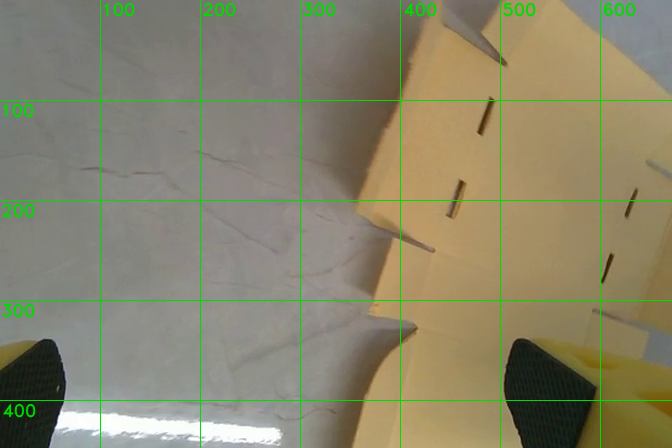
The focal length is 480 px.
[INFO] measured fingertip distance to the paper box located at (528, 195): 0.23 meters
